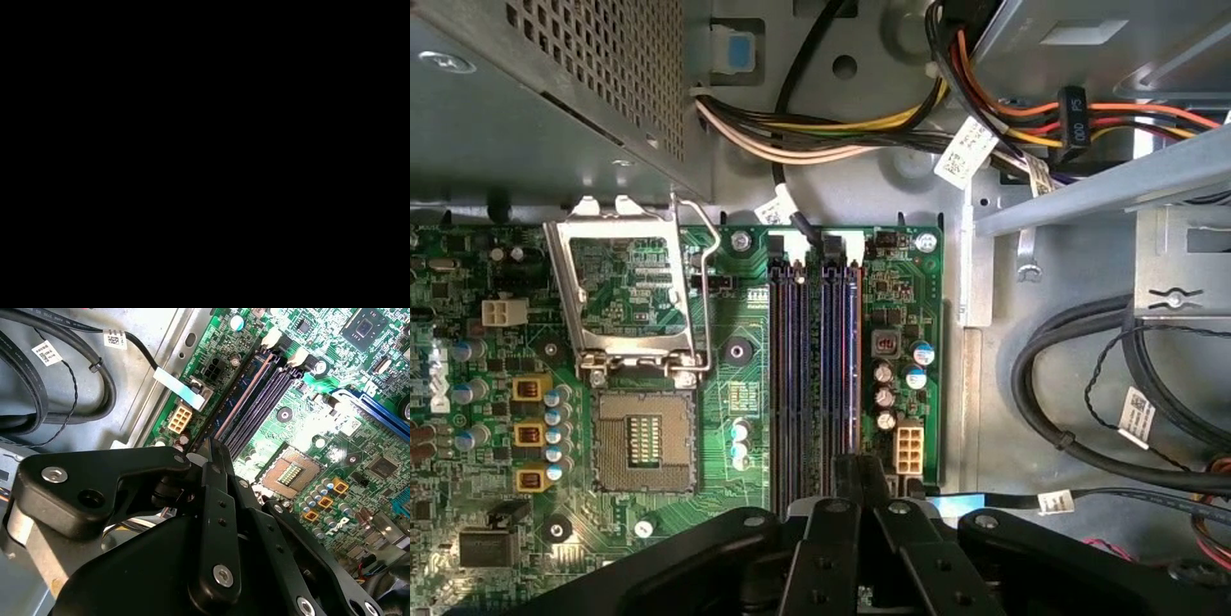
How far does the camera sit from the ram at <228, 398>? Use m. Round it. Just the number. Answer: 0.17
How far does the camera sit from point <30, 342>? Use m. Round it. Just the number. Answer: 0.17
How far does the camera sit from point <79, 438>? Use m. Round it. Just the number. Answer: 0.21
